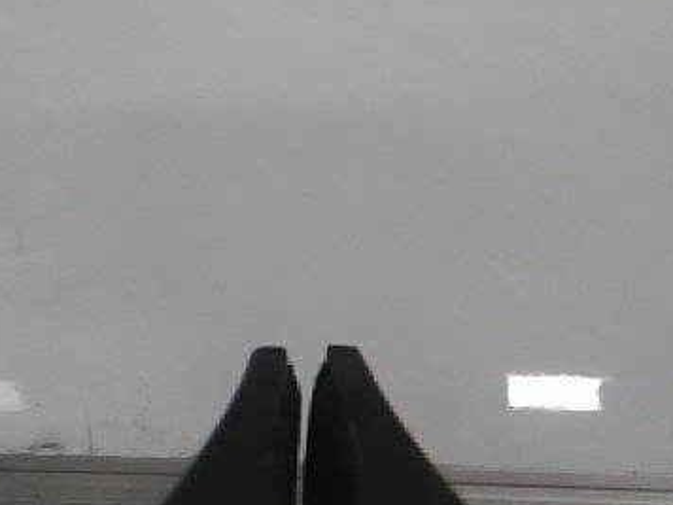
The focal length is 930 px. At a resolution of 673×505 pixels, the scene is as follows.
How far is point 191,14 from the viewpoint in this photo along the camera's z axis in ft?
0.561

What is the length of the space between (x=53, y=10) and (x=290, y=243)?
0.212 feet

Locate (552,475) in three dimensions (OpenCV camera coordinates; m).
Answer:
(0.037, 0.038, 0.166)

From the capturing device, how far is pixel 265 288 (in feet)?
0.554

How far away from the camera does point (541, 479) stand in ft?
0.545

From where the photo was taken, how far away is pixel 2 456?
17.5cm

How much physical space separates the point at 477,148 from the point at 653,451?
0.193 ft

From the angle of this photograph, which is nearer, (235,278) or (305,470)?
(305,470)

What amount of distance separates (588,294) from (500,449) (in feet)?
0.102

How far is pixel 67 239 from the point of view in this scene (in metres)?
0.173

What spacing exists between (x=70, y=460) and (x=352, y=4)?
9.8 cm

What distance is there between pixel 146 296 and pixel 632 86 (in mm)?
96

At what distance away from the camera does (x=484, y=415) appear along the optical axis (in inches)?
6.62

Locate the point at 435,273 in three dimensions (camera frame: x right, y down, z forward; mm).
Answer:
(18, 4, 169)

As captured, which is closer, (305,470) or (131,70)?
(305,470)

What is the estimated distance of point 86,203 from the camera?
6.81 inches

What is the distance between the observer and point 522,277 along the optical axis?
0.552 feet

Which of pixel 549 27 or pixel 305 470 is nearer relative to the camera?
pixel 305 470

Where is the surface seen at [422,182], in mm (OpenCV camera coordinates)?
(16, -13, 170)

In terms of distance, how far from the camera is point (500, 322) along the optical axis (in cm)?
16.8
